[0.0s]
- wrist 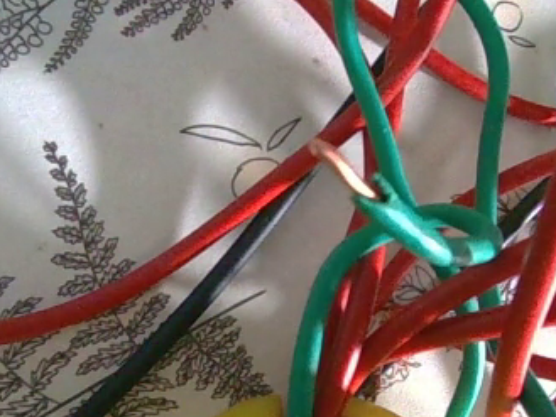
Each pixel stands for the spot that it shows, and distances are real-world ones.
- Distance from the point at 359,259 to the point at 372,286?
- 0.2 inches
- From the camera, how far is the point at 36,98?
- 3.7 inches
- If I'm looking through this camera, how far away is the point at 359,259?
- 3.2 inches
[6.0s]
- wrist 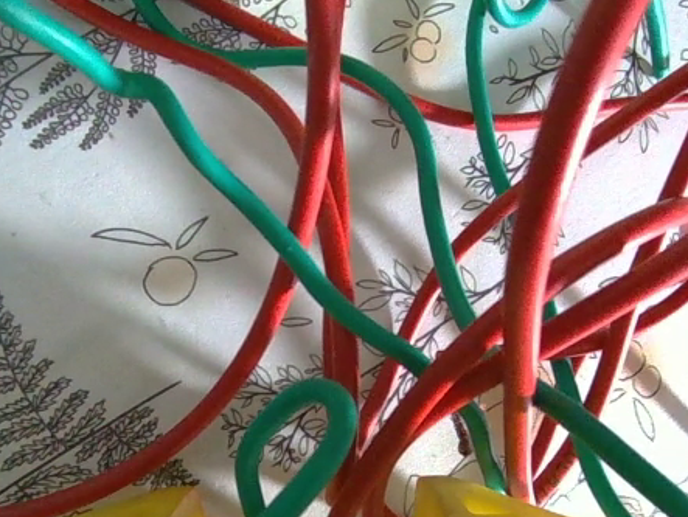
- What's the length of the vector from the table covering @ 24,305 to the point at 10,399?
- 0.6 inches
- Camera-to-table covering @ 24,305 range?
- 3.4 inches
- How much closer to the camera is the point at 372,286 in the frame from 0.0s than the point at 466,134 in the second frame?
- 1.3 inches
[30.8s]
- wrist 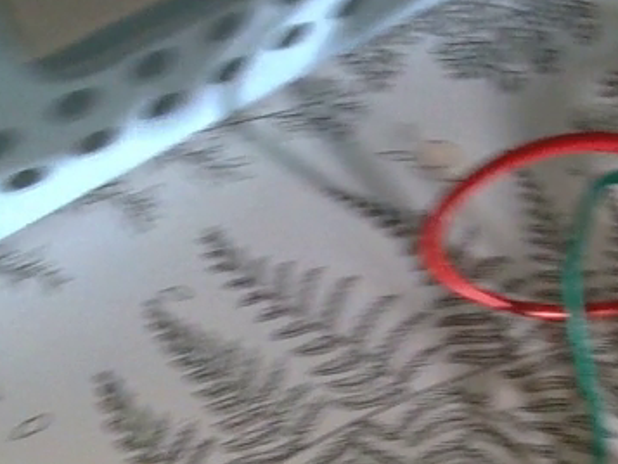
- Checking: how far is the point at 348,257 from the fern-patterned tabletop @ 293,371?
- 1.1 inches
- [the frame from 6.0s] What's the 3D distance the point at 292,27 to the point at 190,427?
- 2.8 inches
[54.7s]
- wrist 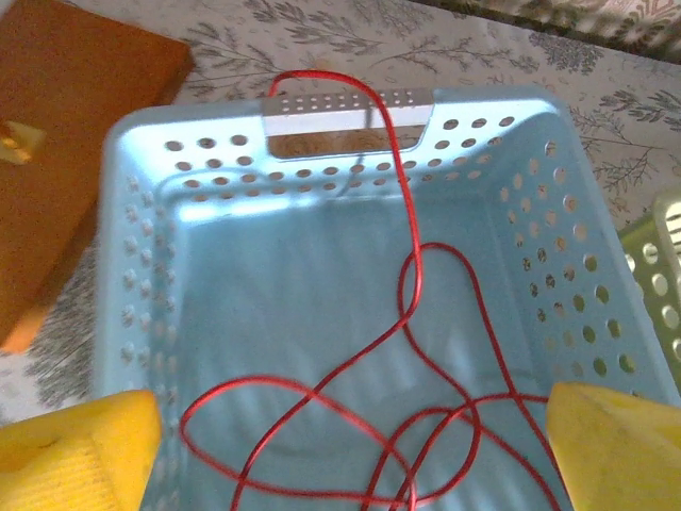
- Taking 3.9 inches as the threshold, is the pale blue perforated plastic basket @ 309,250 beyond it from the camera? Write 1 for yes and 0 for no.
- 1
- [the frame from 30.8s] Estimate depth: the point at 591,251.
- 6.0 inches
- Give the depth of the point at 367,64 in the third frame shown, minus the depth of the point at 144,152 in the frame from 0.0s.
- 2.7 inches
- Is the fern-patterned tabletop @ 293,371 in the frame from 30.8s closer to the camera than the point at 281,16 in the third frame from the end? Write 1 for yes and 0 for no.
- 0
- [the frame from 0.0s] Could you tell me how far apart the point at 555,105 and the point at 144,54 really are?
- 2.7 inches
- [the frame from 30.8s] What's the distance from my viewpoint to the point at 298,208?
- 6.0 inches
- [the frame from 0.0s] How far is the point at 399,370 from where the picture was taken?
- 4.0 inches
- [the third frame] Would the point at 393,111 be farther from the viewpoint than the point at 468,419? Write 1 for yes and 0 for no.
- 1
